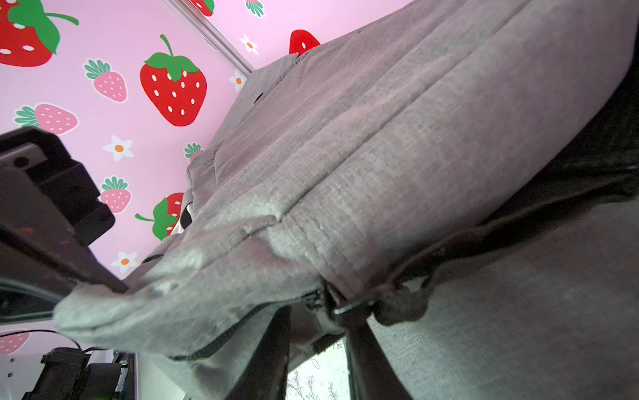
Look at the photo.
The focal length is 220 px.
Q1. Where along the depth axis is pixel column 380, row 341, counting from the camera?
Options: 9.1 cm | 15.4 cm
A1. 15.4 cm

Q2. What's the camera depth reading for pixel column 152, row 18?
Options: 60.7 cm | 123.4 cm
A2. 60.7 cm

Q3. What is the distance between the camera and pixel column 198, row 127?
Options: 73.0 cm | 146.4 cm | 293.5 cm
A3. 73.0 cm

